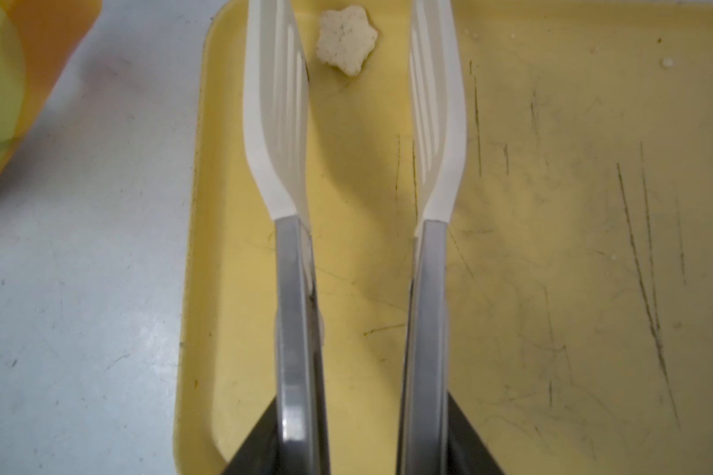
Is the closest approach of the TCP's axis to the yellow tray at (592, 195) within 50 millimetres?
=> no
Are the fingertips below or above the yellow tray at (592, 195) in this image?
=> below
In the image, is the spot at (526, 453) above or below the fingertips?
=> below
